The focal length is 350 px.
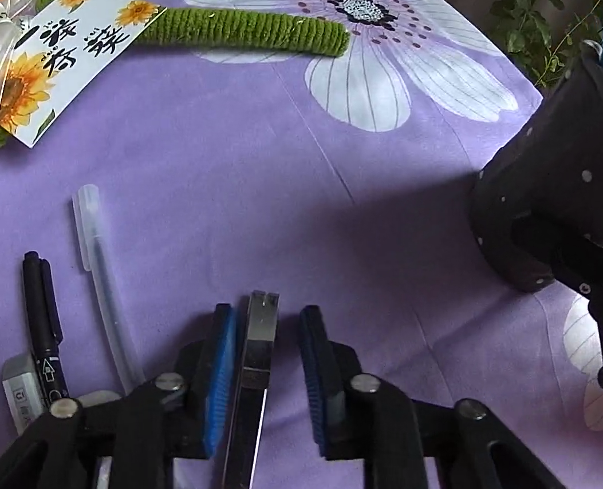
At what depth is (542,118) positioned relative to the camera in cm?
10.4

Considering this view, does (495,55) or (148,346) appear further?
(495,55)

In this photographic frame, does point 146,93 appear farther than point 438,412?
Yes

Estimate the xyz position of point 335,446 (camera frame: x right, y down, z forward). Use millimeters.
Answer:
(8, 44, 68)

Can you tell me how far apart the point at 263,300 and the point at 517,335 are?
0.388ft

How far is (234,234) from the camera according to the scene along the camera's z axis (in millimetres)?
141

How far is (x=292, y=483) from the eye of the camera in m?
0.107

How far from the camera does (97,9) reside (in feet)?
0.485

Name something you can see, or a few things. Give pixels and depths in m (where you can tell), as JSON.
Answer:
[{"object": "frosted clear-capped gel pen", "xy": [99, 275]}, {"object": "worktop", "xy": [247, 175], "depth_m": 0.153}, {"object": "black marker", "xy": [43, 317], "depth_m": 0.109}, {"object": "small white eraser-like block", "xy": [18, 391], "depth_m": 0.093}, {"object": "green knitted stem", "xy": [247, 27], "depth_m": 0.169}, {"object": "long silver metal utility knife", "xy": [249, 426], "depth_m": 0.109}]

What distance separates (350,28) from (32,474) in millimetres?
273

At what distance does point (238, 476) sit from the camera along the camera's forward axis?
4.01 inches

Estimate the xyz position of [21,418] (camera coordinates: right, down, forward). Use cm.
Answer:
(-10.3, 6.9, 8.9)

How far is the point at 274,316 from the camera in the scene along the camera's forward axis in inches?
4.87

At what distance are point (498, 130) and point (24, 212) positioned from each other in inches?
10.67

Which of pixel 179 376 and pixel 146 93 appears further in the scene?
pixel 146 93

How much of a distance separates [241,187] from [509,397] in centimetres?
15.4

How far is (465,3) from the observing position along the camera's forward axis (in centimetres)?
59.7

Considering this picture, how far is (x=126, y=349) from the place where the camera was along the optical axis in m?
0.117
